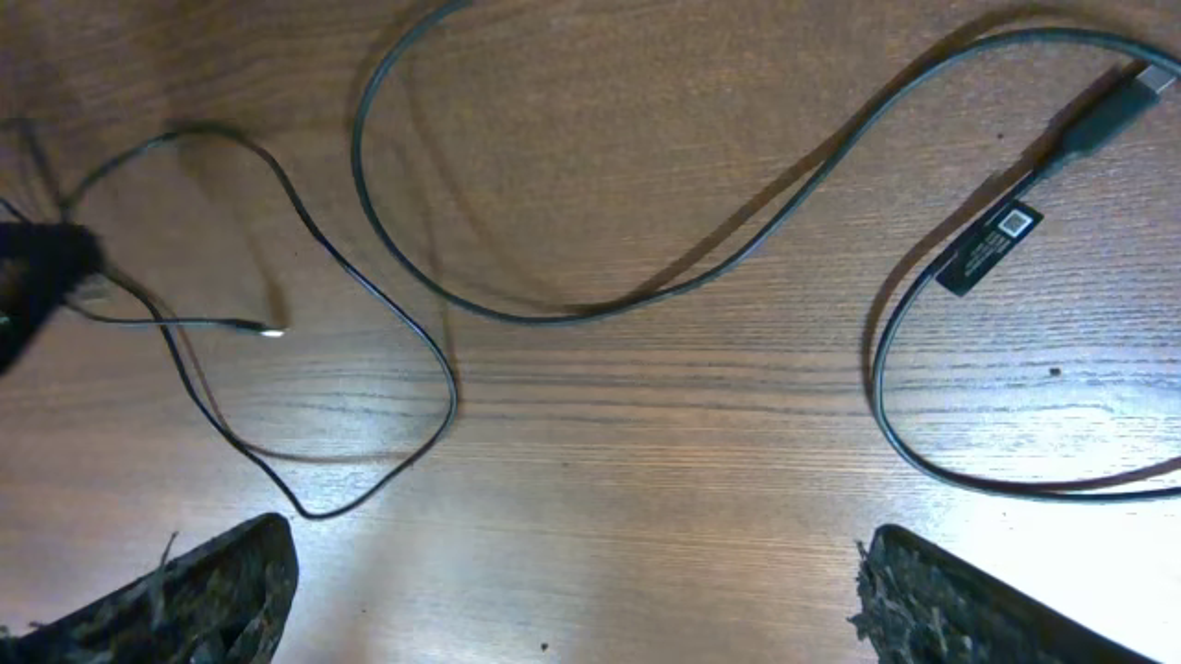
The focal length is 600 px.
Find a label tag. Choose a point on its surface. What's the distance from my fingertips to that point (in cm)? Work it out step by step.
Where the fingertips would meet: at (583, 550), depth ≈ 9.5 cm
Label tag: at (986, 242), depth ≈ 20.8 cm
Ahead = object depth - fingertip depth = 20.8 - 9.5 = 11.3 cm
Right of the fingertips ≈ 14.1 cm
Down from the fingertips ≈ -6.6 cm
Total distance = sqrt(ahead^2 + right^2 + down^2) = sqrt(11.3^2 + 14.1^2 + (-6.6)^2) = 19.2 cm
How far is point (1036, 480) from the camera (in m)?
0.24
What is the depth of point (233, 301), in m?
0.33
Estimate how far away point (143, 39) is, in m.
0.29
